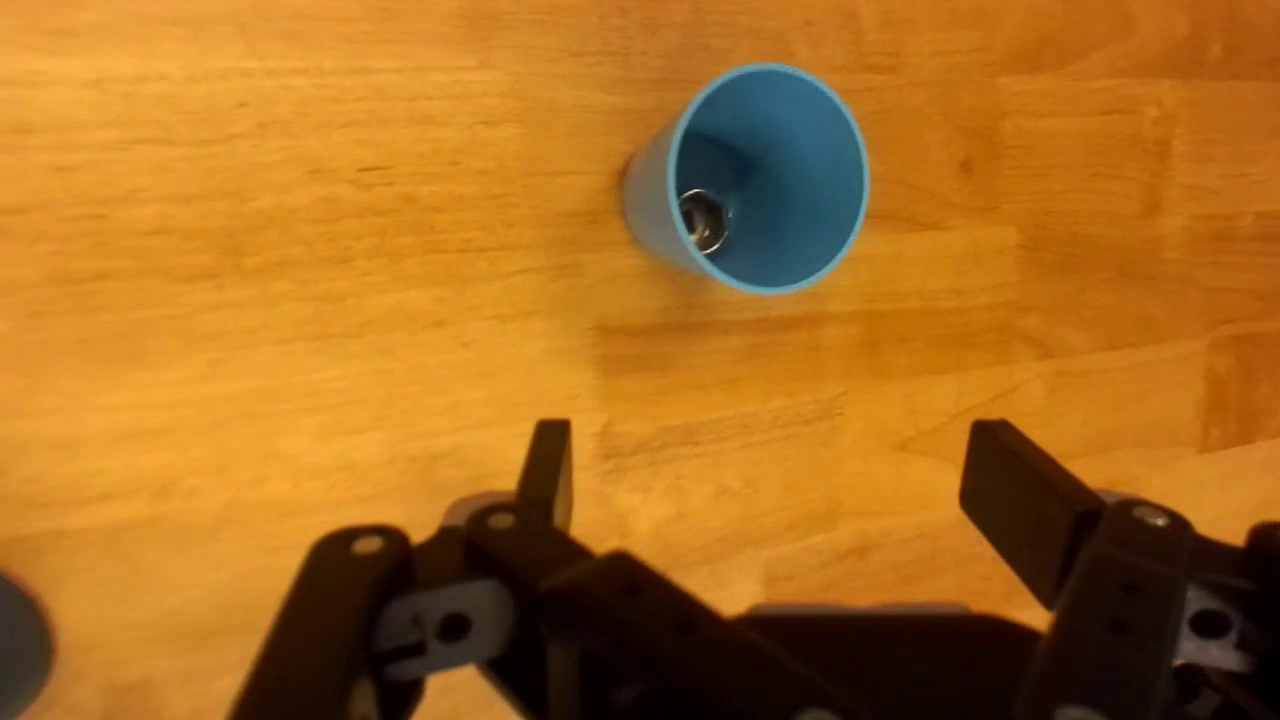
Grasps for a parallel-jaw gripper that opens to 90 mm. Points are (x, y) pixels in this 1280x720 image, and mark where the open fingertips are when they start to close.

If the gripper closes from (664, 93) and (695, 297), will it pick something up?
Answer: Yes

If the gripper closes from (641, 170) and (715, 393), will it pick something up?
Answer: No

